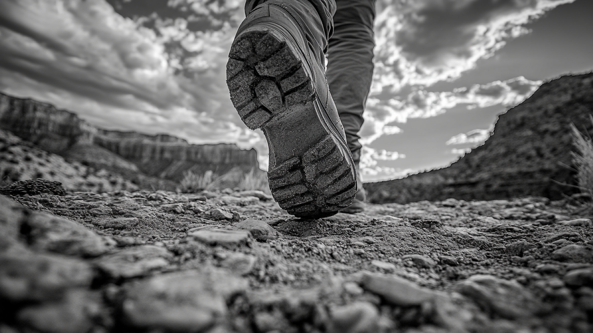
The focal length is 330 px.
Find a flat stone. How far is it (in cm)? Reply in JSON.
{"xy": [499, 296], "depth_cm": 31.6}
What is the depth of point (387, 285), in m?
0.323
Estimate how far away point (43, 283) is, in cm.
24.6
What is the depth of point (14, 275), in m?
0.244
